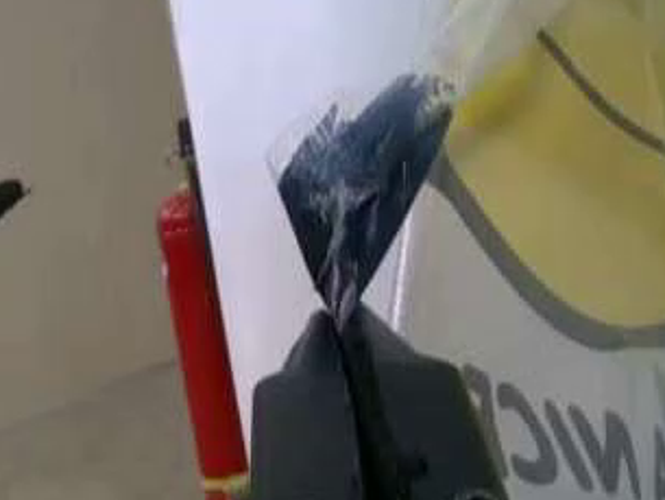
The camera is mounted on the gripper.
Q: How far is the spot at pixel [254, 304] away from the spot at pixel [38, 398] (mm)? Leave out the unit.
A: 1502
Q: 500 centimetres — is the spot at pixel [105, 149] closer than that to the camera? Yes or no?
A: yes
